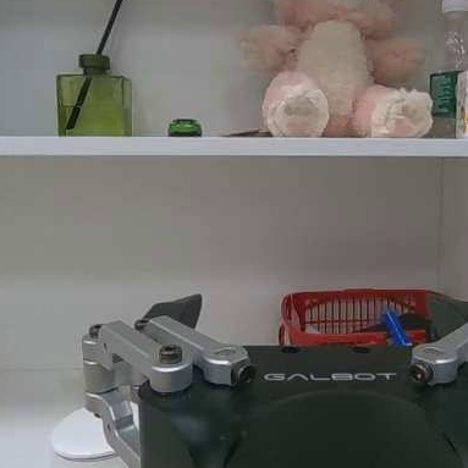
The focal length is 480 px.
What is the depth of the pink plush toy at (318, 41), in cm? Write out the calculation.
True size ~ 22.3 cm
Opposite edges: (242, 41), (413, 41)
Apparent size = 413 - 242 = 171 px
Distance = focal length * true size / apparent size = 480 * 22.3 / 171 = 62.6 cm
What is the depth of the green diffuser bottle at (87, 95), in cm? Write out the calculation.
True size ~ 9.7 cm
Opposite edges: (58, 95), (131, 95)
Apparent size = 131 - 58 = 73 px
Distance = focal length * true size / apparent size = 480 * 9.7 / 73 = 63.8 cm
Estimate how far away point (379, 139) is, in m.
0.48
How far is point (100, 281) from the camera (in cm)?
72.1
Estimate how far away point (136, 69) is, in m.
0.70
